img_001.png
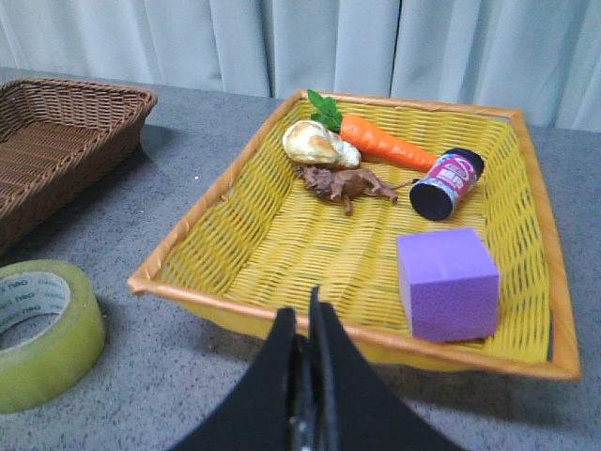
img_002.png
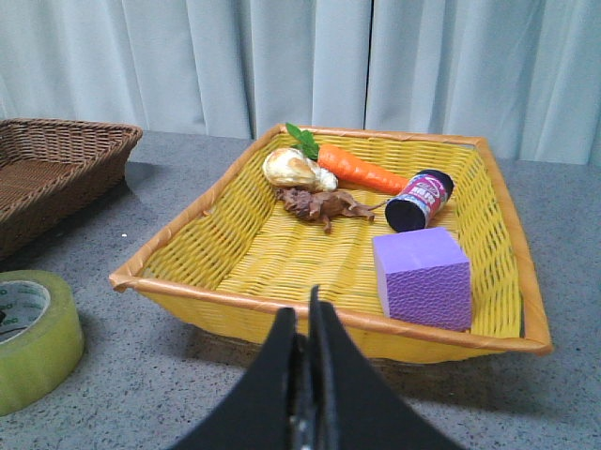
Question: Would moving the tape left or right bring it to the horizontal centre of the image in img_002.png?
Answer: Right.

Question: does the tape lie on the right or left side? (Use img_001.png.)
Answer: Left.

